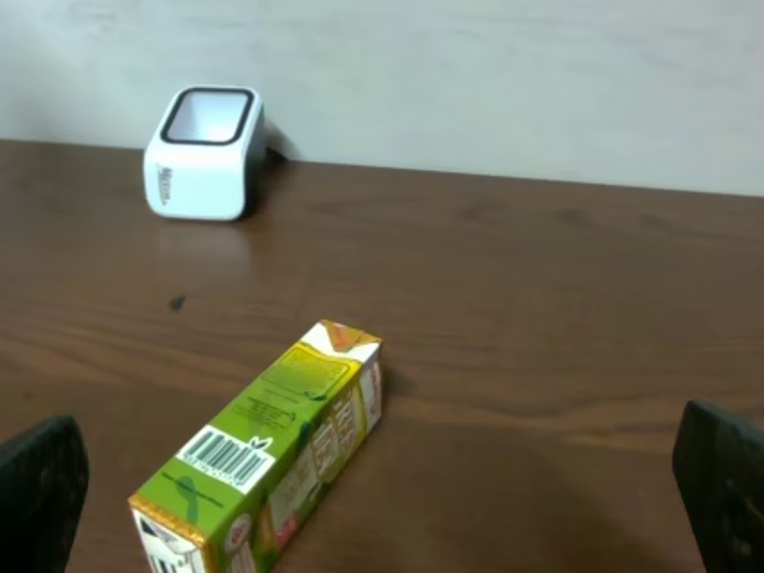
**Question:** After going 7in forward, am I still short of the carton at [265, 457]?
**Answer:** No

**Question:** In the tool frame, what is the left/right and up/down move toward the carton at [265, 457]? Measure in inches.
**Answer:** Left: 1.6in, down: 3.9in

